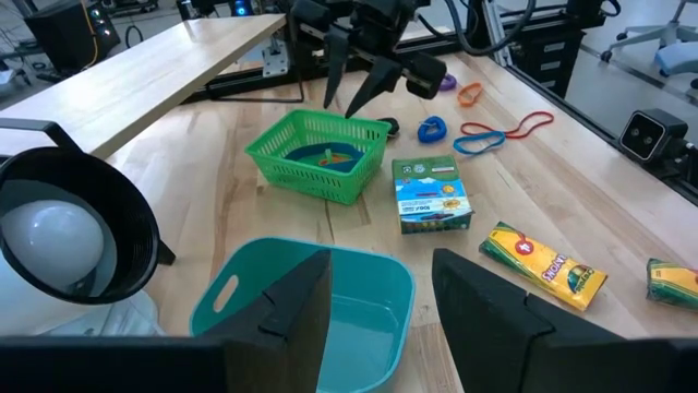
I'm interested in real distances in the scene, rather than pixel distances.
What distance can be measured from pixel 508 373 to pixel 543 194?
370mm

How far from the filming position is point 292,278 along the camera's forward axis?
8.1 centimetres

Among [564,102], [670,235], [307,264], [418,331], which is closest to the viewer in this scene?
[307,264]

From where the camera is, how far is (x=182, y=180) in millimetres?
500

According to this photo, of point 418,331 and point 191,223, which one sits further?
point 191,223

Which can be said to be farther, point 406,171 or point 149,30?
point 149,30

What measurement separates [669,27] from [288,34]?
311.0 cm

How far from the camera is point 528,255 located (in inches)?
11.86

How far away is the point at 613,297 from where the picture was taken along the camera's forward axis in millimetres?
286

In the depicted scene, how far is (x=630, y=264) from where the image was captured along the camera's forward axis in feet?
1.00

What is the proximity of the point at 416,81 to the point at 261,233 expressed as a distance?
257 millimetres

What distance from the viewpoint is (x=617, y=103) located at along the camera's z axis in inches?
84.07

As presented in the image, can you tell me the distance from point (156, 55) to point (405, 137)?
36.1 cm

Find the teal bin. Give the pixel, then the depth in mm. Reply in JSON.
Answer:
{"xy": [362, 319], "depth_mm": 298}

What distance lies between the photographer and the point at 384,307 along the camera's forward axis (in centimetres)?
30.0

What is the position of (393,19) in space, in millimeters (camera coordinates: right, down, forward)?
(43, -187, 364)

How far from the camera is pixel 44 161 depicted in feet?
0.73

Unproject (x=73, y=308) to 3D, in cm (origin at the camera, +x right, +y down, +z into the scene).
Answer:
(-16.3, 6.3, 20.4)
